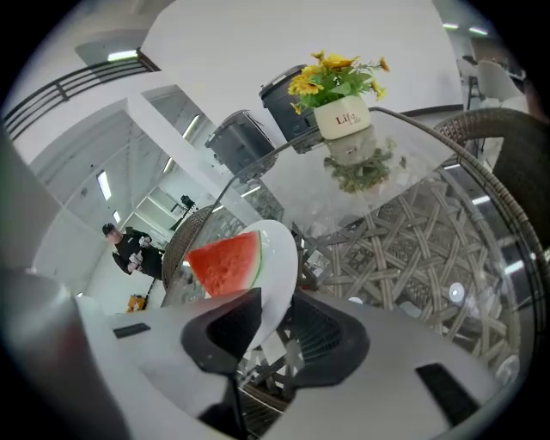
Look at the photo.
[request] Judging by depth only, is the spot at pixel (238, 106) nearer to the viewer than the spot at pixel (266, 194)? True or false?
[reply] False
